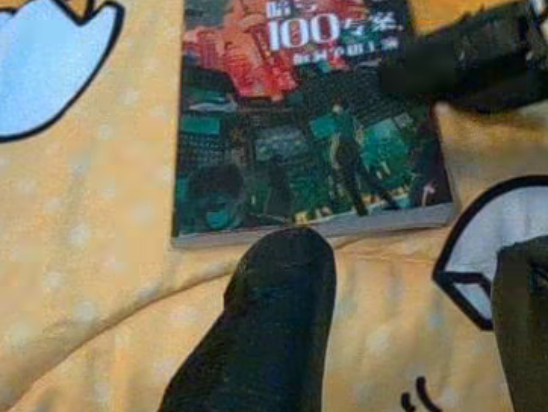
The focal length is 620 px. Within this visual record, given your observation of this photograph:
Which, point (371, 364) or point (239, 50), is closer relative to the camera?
point (371, 364)

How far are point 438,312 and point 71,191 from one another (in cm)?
20.3

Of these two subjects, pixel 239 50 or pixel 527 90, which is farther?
pixel 239 50

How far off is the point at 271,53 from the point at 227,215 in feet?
0.375

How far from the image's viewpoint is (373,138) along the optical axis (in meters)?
0.333

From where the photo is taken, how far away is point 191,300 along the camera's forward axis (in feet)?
1.020

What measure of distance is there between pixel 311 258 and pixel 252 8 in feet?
1.118

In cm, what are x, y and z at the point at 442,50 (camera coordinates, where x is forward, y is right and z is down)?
(28.4, 7.9, -7.2)

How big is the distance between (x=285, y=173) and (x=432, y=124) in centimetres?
8.3

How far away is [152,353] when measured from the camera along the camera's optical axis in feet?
1.000

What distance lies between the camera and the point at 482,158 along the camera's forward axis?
1.072 ft

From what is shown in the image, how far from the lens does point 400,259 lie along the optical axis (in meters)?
0.315

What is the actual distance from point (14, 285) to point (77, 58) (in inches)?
6.17

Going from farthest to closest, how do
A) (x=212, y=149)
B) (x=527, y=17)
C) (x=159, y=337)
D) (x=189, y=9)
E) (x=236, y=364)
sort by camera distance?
1. (x=189, y=9)
2. (x=212, y=149)
3. (x=159, y=337)
4. (x=527, y=17)
5. (x=236, y=364)

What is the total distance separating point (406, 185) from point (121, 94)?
181mm

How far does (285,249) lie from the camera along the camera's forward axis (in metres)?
0.092

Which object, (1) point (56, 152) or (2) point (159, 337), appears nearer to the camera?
(2) point (159, 337)

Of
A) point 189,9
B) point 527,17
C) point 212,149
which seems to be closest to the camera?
point 527,17

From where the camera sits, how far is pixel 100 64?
1.323 ft

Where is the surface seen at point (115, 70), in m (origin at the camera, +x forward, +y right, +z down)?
(0.398, -0.095, -0.082)

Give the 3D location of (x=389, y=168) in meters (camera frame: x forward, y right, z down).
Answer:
(0.321, 0.061, -0.019)

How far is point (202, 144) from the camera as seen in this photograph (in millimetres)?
352

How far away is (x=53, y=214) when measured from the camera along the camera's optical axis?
1.122 ft
